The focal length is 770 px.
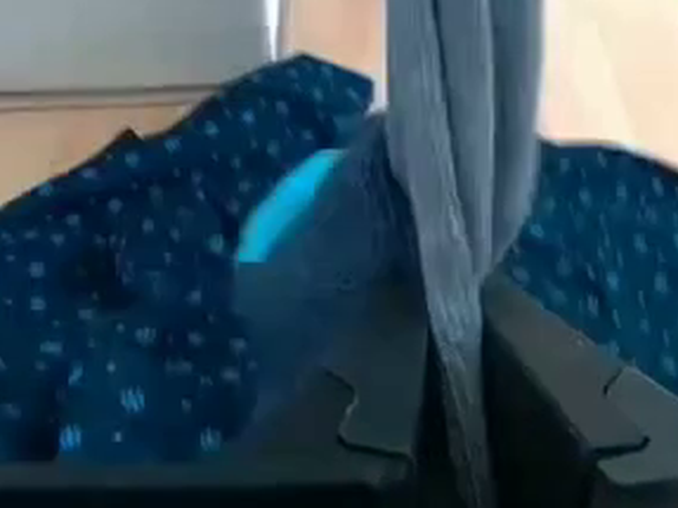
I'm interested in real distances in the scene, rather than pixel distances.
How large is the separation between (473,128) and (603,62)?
0.27 m

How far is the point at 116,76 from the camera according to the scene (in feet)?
1.04

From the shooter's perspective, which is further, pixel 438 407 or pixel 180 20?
pixel 180 20

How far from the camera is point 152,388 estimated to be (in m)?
0.22

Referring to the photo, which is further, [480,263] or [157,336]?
[157,336]

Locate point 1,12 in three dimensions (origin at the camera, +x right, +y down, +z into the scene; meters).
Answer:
(-0.130, -0.093, 0.294)

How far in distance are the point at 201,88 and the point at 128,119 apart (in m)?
0.03

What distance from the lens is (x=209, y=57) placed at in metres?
0.32

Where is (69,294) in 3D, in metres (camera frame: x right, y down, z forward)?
(-0.082, 0.012, 0.240)

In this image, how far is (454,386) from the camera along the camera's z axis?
0.09 meters

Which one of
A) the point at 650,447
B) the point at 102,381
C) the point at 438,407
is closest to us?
the point at 650,447

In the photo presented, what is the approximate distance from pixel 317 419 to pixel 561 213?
223mm

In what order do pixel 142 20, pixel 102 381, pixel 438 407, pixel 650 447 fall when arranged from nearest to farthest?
pixel 650 447
pixel 438 407
pixel 102 381
pixel 142 20

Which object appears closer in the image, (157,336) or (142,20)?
(157,336)

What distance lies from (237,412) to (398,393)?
0.507ft

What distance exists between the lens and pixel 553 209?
0.898 ft

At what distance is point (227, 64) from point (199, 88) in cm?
1.6

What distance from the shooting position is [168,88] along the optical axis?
1.034ft

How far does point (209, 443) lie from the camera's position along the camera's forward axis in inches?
8.44

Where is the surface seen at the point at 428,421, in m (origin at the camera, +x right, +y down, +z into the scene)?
(0.010, 0.017, 0.082)

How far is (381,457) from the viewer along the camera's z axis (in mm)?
61

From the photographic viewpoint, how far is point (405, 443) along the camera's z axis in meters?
0.06

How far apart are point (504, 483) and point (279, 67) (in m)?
0.24
